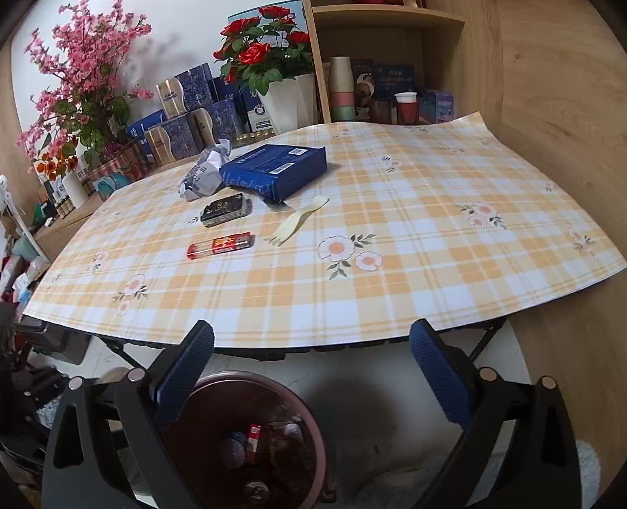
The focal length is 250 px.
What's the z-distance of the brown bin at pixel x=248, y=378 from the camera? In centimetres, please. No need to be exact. around 33 centimetres
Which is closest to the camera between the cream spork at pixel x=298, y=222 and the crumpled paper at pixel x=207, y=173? the cream spork
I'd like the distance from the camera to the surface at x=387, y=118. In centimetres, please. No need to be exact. around 64 centimetres
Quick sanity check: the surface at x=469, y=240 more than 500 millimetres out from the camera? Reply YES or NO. NO
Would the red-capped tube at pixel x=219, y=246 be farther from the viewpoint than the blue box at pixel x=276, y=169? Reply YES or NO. NO
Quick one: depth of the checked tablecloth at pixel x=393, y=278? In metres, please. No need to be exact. around 0.22 metres
